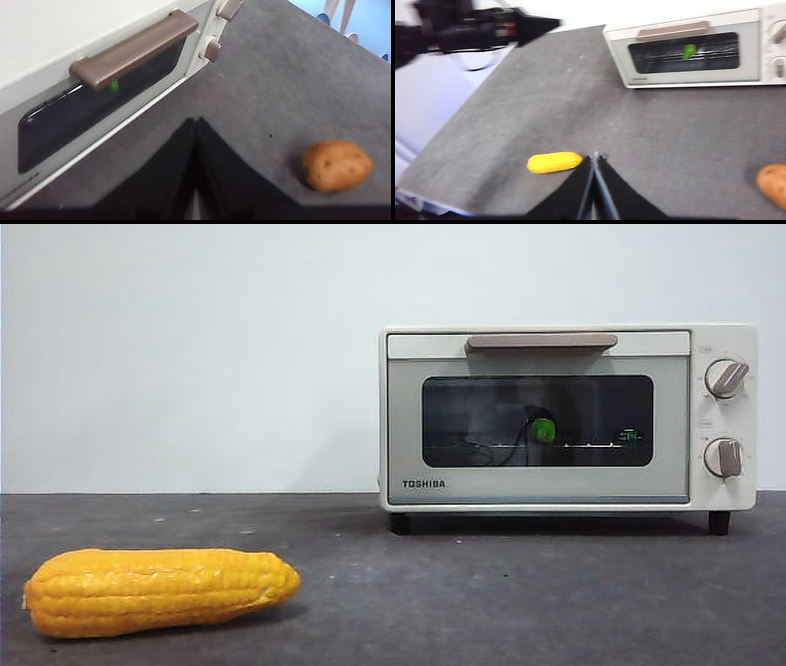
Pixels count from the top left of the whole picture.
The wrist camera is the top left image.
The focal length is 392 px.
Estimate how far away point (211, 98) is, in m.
0.580
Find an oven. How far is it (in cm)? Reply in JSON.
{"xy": [83, 8], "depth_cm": 32.7}
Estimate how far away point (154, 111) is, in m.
0.530
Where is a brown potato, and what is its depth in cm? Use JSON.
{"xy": [337, 164], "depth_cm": 48.6}
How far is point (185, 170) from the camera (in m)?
0.098
